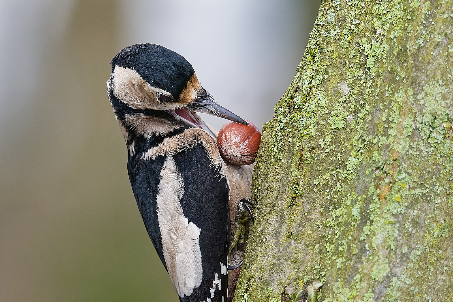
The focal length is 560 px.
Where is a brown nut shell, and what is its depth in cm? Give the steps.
Location: (239, 142)
Edges: (225, 123), (252, 162)
Span in the image = √((252 − 225)² + (162 − 123)²) = 47 px
Actual span ≈ 2.1 cm
Distance from the camera = focal length × actual span / span in the image = 560 × 2.1 / 47 = 25.0 cm
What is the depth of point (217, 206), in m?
0.24
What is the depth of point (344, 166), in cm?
18.6
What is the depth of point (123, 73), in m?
0.26
